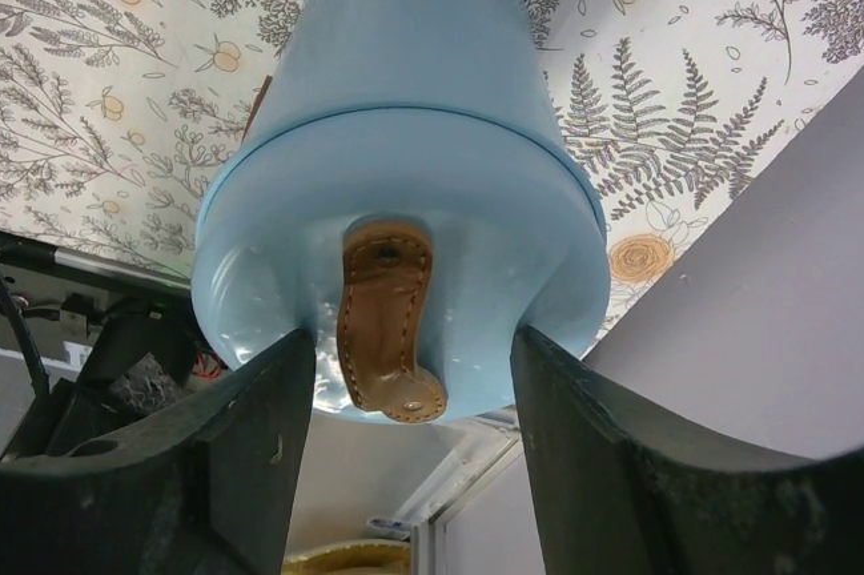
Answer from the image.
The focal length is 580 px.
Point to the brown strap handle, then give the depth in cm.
<385, 310>, 11.9cm
